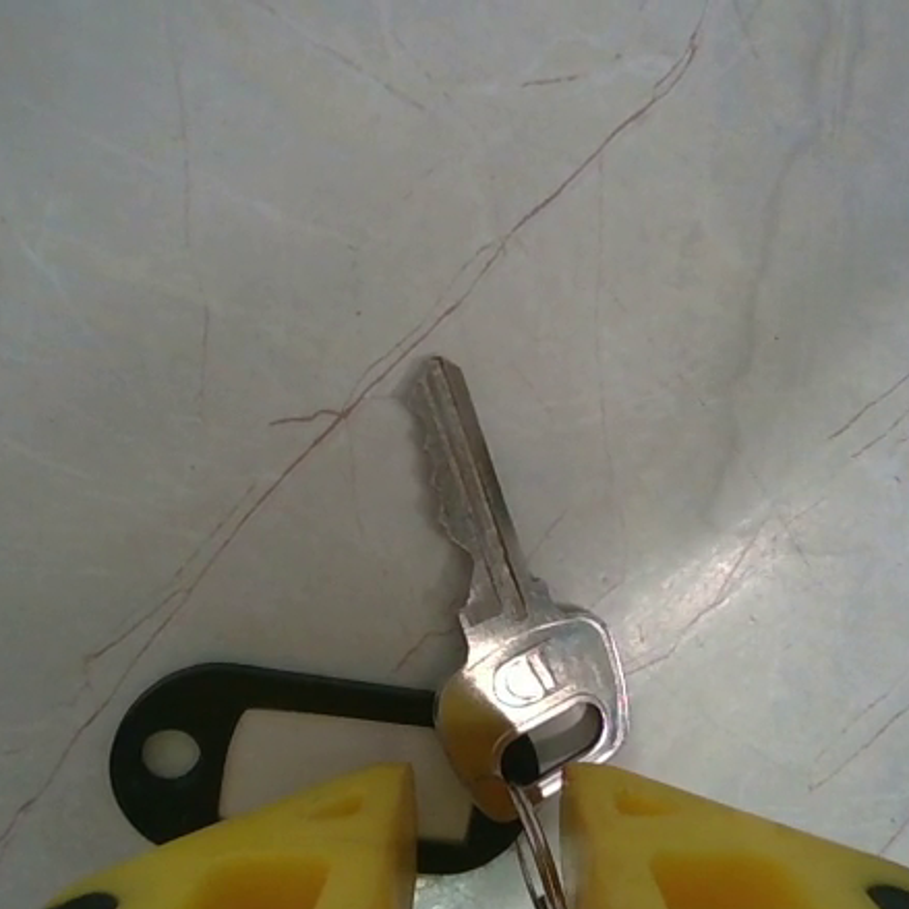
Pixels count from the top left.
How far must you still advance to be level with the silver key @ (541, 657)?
1 centimeter
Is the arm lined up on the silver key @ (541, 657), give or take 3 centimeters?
yes
